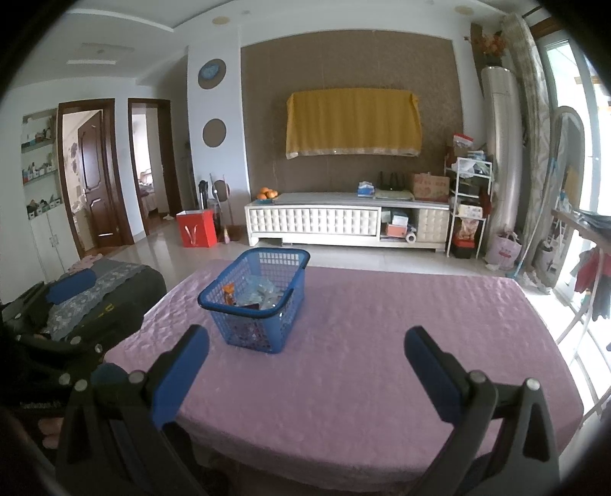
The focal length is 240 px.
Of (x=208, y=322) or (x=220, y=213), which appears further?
(x=220, y=213)

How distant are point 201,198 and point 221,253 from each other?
0.71 m

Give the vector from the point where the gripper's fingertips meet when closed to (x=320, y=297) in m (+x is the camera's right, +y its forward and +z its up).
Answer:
(0.034, 0.487, -0.067)

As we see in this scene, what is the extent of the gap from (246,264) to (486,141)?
215.3 cm

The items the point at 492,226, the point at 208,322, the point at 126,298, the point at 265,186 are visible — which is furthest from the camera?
the point at 265,186

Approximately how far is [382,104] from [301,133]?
74.1 cm

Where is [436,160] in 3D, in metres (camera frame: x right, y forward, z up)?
(1.123, 1.686, 0.852)

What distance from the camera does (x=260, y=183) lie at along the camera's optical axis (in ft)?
7.17

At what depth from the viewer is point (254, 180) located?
2190 mm

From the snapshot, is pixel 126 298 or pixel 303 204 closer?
pixel 126 298

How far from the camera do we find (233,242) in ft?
7.26

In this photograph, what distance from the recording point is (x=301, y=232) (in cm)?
193.8

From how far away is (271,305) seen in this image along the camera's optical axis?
0.51 metres

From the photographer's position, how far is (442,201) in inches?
62.93

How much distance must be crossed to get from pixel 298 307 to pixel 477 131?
212.8 cm

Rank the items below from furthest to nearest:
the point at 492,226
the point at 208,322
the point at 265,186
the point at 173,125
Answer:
the point at 173,125
the point at 265,186
the point at 492,226
the point at 208,322

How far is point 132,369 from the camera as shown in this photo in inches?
14.59

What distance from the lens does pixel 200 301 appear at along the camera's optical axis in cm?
40.5

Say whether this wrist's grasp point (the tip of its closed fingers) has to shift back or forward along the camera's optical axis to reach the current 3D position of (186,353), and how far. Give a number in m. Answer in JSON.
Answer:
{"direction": "back", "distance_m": 0.046}

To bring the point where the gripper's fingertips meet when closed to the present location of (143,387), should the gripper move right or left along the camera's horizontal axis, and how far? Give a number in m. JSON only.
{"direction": "left", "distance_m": 0.059}

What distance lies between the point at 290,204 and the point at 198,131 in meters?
1.36

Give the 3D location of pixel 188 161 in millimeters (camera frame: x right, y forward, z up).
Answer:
(-1774, 2946, 1439)

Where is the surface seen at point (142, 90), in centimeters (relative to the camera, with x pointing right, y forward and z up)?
(-228.7, 196.7, 233.5)

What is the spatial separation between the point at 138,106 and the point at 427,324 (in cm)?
397.9

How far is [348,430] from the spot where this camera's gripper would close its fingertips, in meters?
0.29

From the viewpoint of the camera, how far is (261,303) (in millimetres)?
539

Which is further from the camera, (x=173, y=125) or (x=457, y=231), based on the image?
(x=173, y=125)
